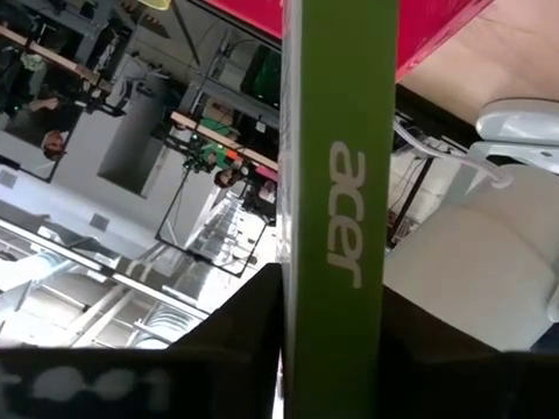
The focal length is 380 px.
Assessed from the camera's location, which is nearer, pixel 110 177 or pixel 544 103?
pixel 544 103

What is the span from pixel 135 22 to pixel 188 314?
2.742 metres

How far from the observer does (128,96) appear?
3.875 m

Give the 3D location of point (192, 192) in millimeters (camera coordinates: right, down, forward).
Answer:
(-821, -160, 3561)

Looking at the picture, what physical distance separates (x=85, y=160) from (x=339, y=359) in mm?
4134

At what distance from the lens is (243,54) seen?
297.1 centimetres

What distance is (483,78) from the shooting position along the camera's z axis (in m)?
0.246

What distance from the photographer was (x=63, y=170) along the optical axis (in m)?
3.654

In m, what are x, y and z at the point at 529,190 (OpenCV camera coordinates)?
(0.170, -0.013, 0.256)

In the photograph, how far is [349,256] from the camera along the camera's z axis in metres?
0.063

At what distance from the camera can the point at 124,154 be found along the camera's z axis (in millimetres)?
3864

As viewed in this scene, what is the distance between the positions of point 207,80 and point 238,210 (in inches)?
48.77

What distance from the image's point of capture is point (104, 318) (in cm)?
337.7

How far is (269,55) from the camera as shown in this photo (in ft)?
8.428

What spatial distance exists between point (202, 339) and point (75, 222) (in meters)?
4.154

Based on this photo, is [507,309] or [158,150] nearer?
[507,309]
